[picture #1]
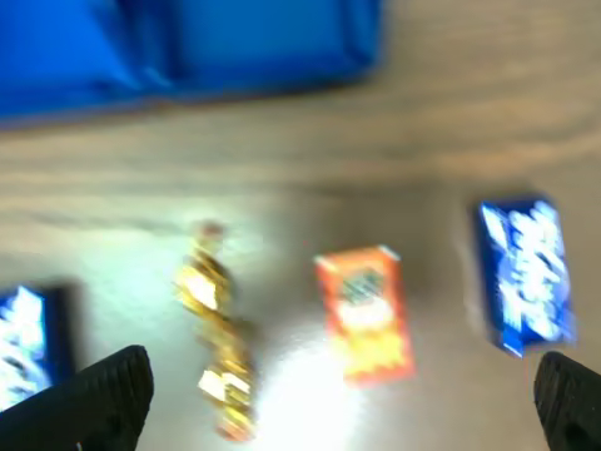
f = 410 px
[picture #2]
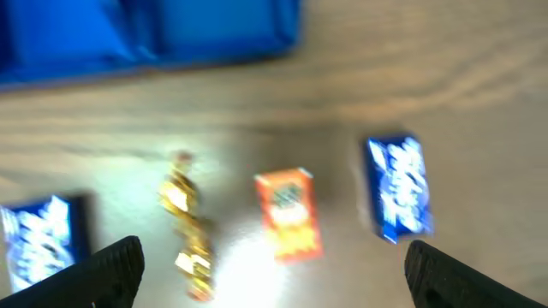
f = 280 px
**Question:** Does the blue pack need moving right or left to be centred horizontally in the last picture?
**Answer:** left

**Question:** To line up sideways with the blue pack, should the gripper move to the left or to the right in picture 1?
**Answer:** right

